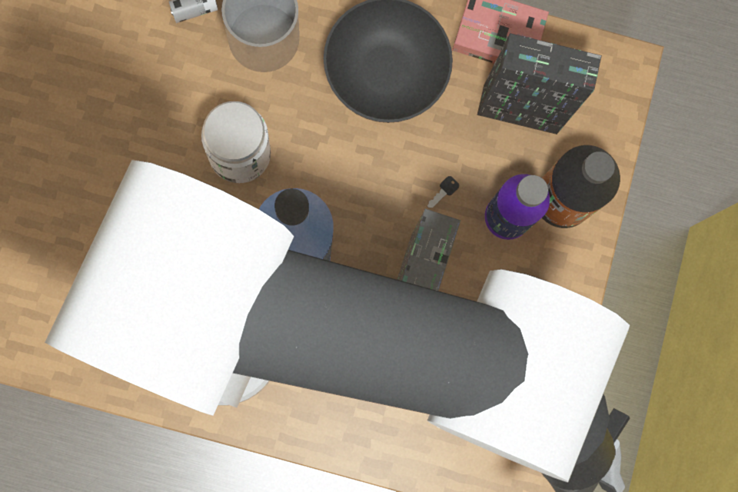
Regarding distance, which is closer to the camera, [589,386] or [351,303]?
[351,303]

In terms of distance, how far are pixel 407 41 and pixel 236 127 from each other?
248 millimetres

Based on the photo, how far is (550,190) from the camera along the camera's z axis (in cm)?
125.8

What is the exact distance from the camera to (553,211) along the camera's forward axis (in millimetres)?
1286

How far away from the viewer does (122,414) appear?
4.235 ft

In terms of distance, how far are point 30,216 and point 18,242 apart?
1.26 inches

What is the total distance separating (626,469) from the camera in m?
2.161

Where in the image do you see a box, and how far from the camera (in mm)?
(495, 26), 1347 mm

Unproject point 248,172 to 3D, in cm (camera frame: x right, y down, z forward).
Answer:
(-13.0, -7.9, 128.4)

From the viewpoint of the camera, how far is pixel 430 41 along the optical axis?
1347 millimetres

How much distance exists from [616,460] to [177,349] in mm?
428

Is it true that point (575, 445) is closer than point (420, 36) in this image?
Yes

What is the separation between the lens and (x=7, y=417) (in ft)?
6.968

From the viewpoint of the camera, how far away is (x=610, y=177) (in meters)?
1.204

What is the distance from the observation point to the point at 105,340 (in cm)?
57.5

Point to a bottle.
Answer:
[580, 185]

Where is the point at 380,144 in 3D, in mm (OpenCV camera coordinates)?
(14, -115, 1348)

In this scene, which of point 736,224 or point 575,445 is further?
point 736,224

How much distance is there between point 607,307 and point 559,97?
1.045 metres
